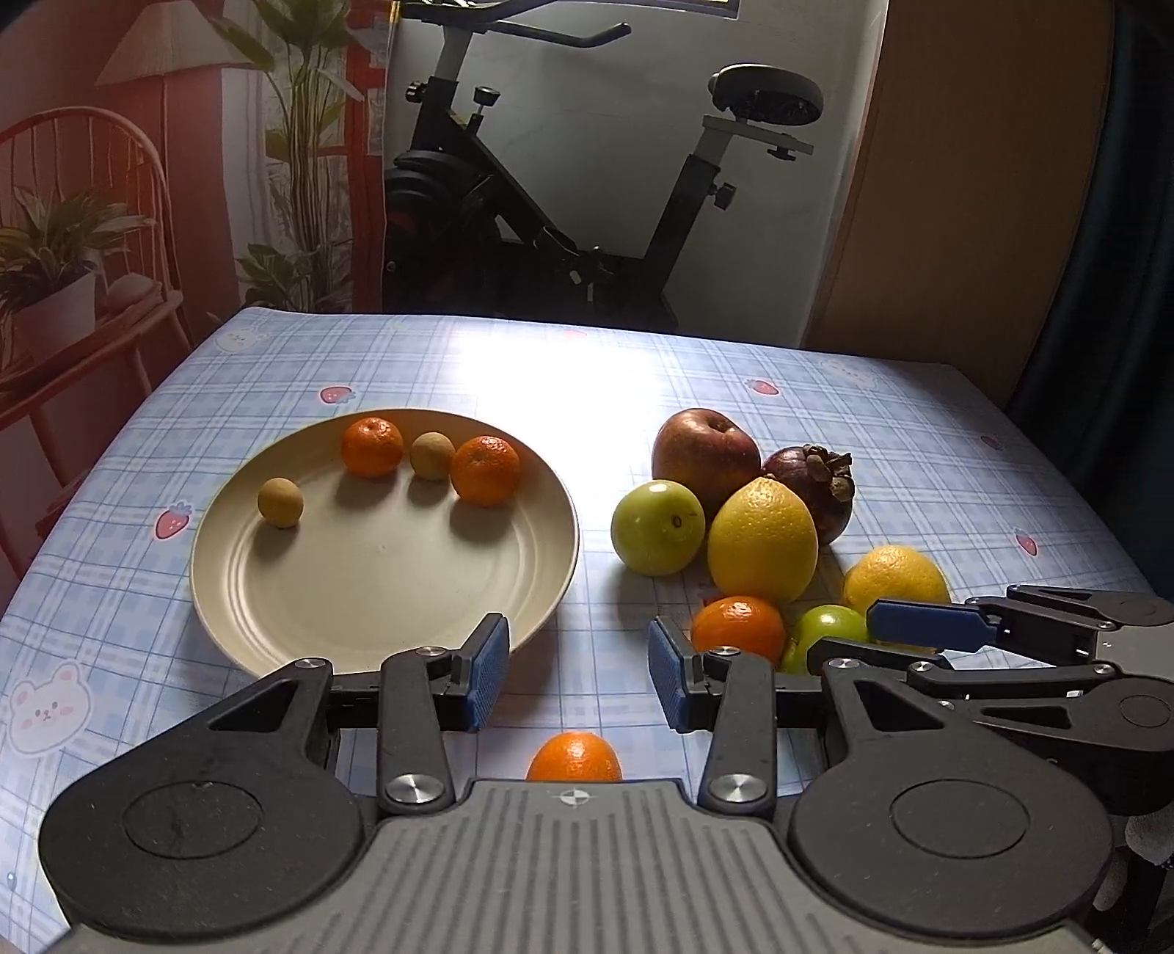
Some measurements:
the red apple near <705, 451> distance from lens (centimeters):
28.0
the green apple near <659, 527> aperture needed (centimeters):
4.6
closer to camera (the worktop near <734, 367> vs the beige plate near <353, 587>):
beige plate
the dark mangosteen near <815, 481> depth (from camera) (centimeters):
27.7
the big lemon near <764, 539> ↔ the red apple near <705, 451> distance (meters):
0.061
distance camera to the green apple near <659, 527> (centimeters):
25.6
